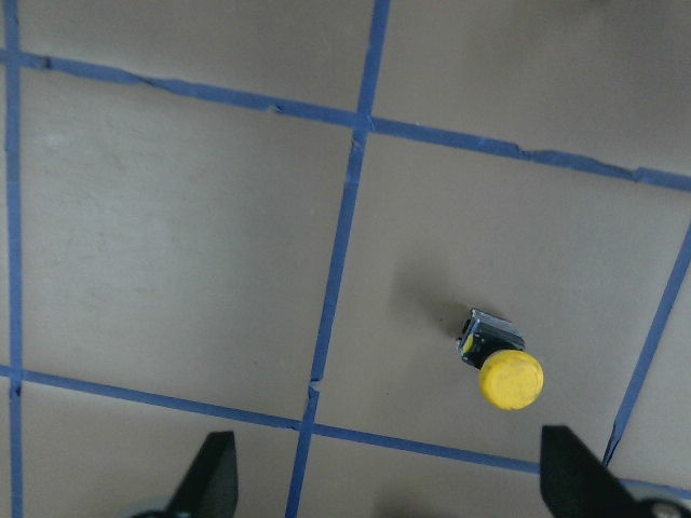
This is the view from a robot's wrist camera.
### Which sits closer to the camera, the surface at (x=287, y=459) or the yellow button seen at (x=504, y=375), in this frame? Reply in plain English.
The yellow button seen at (x=504, y=375) is closer to the camera.

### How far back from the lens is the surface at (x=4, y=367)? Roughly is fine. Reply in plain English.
I'd say 41cm.

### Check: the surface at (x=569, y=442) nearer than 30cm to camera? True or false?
True.

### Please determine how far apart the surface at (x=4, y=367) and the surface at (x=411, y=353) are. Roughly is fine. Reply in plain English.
Looks like 33cm.

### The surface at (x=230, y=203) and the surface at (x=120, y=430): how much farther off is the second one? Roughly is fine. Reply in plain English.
The gap is 6cm.

